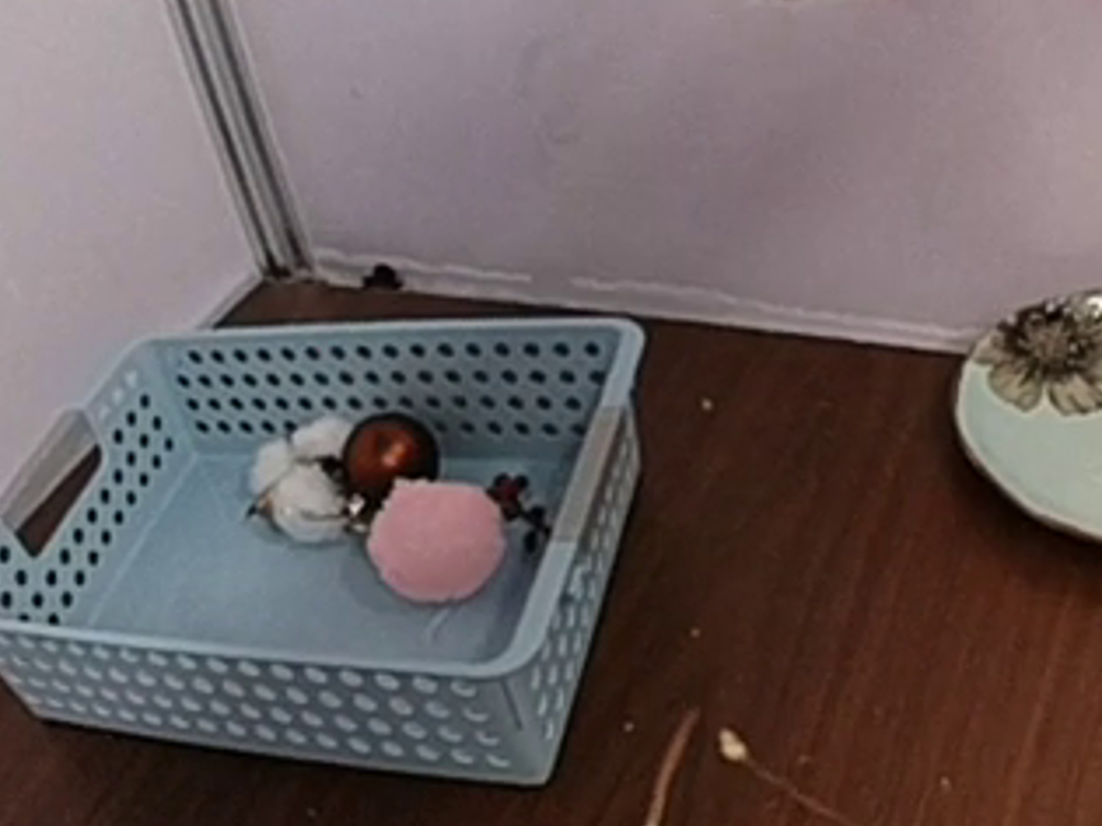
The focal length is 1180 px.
Before I do anything, I need to know how wide the pink pompom is.
(A) 6.2 centimetres (B) 4.0 centimetres
(A)
Camera-to-pink pompom range?
(A) 79.2 centimetres (B) 33.0 centimetres (C) 51.1 centimetres (D) 122.7 centimetres
(C)
Is the brown ball nearer the camera than the light-blue basket, or is it the reverse?
(A) the light-blue basket (B) the brown ball
(A)
Length of the straight line joining the brown ball at column 386, row 453 and the pink pompom at column 439, row 533?
(A) 2.0 centimetres (B) 3.6 centimetres (C) 12.1 centimetres (D) 6.6 centimetres
(D)
